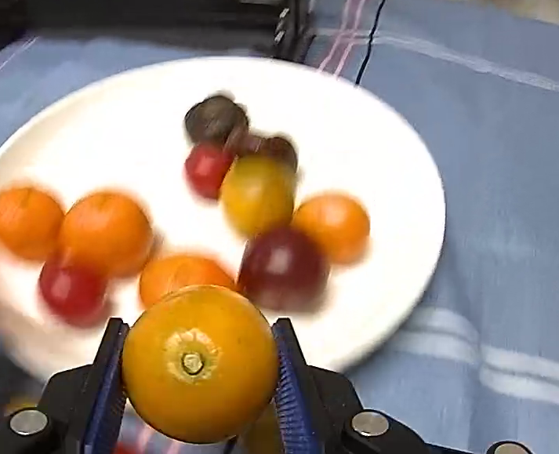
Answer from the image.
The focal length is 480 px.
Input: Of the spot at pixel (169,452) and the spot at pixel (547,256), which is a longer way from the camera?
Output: I think the spot at pixel (547,256).
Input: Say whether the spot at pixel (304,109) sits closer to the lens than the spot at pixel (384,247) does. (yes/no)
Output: no
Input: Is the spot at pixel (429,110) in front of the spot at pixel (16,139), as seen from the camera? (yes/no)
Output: no
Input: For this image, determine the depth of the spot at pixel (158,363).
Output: 9.3 centimetres, roughly.
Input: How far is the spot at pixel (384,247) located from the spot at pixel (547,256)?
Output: Somewhere around 10.7 centimetres.
